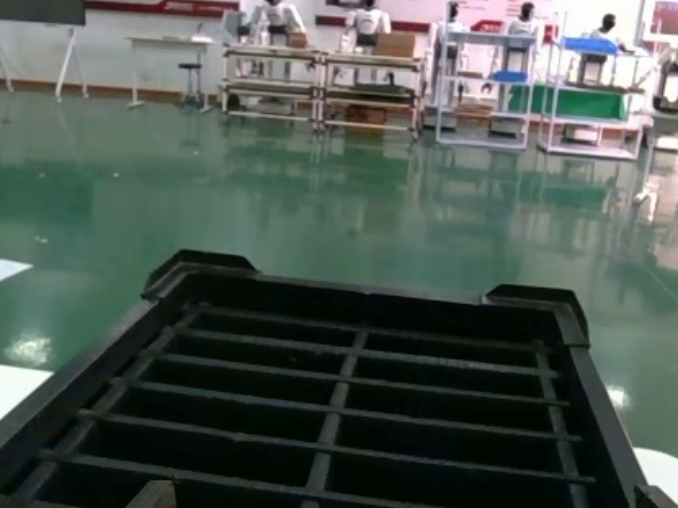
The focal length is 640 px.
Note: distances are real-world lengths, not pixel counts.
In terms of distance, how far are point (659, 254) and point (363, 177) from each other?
201.0cm

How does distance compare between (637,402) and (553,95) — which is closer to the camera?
(637,402)

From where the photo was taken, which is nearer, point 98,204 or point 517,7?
point 98,204

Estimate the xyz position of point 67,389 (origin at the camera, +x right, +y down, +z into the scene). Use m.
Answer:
(-0.159, 0.079, 0.384)

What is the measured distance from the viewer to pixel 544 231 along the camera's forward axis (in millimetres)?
3713

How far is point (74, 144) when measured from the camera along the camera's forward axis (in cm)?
501.5

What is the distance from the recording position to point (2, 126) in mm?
5473

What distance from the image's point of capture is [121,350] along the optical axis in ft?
1.46

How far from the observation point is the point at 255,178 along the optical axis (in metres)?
4.39

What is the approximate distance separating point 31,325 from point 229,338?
2.12m

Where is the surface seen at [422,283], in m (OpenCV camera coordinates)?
(0.374, 0.129, 2.861)

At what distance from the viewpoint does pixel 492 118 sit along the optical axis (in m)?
5.98

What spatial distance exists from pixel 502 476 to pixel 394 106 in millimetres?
5771

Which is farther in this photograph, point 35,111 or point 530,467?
point 35,111

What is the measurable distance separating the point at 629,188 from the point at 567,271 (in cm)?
206.5

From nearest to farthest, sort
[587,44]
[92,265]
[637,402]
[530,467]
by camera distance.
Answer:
[530,467] → [637,402] → [92,265] → [587,44]

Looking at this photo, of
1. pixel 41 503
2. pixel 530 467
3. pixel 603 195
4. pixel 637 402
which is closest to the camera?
pixel 41 503

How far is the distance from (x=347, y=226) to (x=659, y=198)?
8.306 ft

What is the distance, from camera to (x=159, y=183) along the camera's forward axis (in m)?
4.14

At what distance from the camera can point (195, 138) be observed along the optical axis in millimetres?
5453

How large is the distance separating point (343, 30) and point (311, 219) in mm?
3444

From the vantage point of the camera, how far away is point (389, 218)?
146.84 inches

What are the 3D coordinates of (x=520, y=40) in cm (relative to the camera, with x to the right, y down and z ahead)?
(165.6, -195.6, 569.3)
